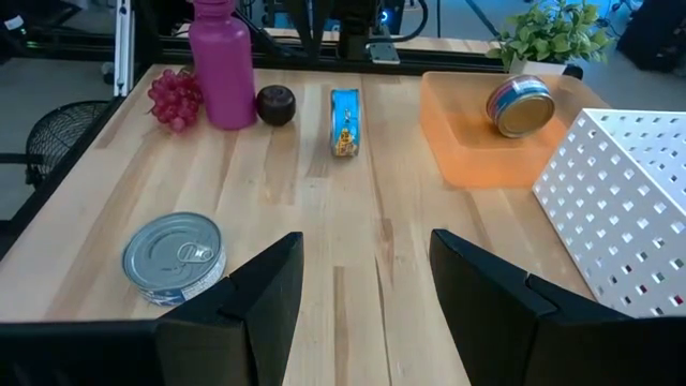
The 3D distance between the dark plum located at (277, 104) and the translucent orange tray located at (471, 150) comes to 26 centimetres.
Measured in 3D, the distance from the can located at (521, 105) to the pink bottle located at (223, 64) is 40 centimetres.
